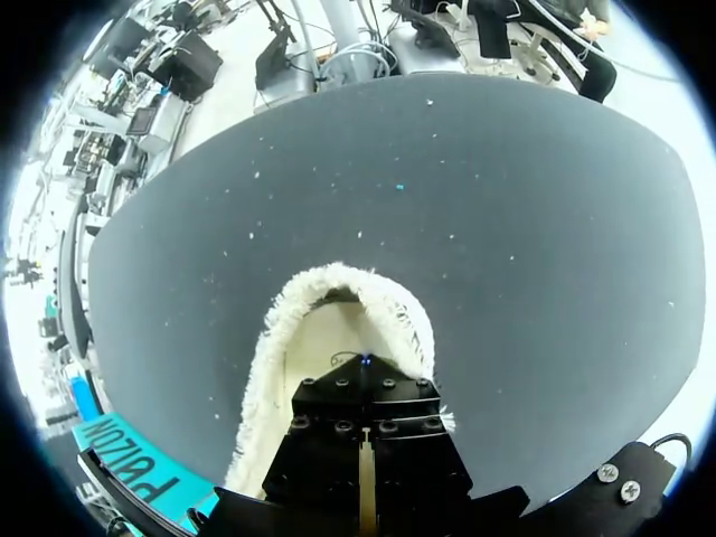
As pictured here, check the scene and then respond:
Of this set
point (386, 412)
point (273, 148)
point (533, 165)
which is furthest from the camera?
point (273, 148)

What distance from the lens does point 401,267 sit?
0.396ft

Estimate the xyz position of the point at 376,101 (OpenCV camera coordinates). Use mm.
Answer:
(8, -113, 124)

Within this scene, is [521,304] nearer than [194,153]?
Yes

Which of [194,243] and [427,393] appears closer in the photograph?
[427,393]

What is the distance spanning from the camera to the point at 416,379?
84mm

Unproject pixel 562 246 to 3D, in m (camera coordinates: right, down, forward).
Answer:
(0.119, -0.017, 0.105)

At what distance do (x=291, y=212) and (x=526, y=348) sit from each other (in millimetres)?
159

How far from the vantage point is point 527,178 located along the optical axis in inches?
4.27

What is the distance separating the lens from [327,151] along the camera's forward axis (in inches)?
5.05

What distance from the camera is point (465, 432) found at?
0.370 feet

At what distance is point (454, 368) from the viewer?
115 millimetres

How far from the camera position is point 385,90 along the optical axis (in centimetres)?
12.3

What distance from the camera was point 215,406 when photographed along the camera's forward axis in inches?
5.60

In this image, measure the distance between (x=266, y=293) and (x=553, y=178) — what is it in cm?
19.4

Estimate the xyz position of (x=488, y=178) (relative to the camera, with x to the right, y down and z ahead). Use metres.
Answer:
(0.070, -0.055, 0.113)

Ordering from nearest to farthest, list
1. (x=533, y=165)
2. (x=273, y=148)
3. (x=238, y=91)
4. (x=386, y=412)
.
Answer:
(x=386, y=412), (x=533, y=165), (x=273, y=148), (x=238, y=91)

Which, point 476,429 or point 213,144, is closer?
point 476,429

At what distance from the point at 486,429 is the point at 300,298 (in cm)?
13.6

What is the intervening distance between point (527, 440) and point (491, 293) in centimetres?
11.6

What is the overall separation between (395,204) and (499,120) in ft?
0.314

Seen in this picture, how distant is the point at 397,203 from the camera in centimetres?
12.1

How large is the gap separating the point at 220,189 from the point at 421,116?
0.478 ft
